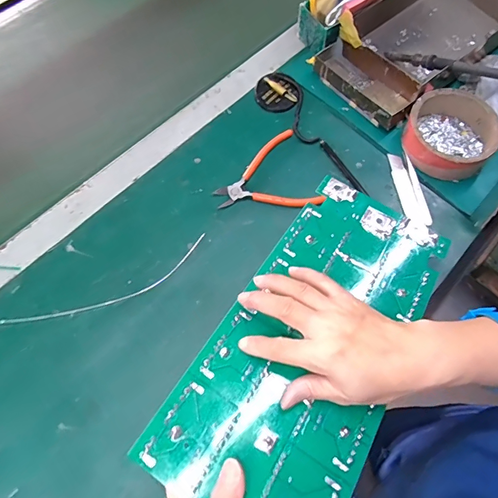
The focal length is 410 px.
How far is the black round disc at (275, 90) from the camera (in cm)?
62.8
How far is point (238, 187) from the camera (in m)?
0.553
